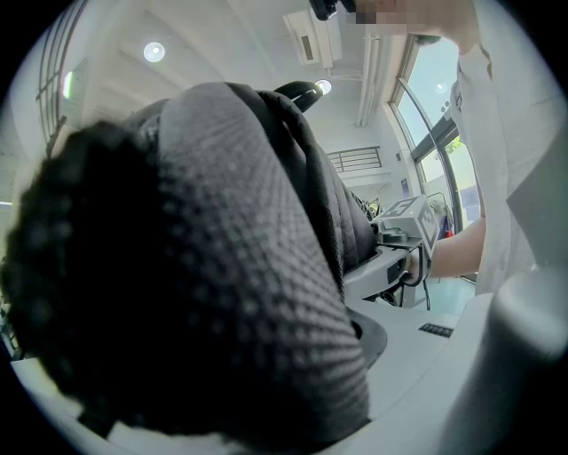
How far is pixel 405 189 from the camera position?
2610 mm

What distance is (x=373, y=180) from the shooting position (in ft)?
11.456

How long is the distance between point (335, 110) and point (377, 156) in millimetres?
2106

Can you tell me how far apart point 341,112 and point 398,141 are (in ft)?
7.539

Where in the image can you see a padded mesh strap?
(223, 294)

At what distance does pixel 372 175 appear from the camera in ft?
11.455

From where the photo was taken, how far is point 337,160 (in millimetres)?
3855

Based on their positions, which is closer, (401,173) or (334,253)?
(334,253)

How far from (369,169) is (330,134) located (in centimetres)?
168.7

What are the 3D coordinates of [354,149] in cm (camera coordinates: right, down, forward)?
(220.3, -244.9, 362.5)

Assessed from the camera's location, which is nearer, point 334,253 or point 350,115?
point 334,253

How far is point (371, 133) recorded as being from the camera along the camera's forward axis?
3403 mm

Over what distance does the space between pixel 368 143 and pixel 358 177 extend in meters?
1.279

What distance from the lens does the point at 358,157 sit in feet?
11.951

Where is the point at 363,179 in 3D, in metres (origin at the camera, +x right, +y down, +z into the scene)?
(2.367, -1.448, 3.585)

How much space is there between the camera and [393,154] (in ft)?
8.837

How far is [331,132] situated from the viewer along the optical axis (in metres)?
3.739
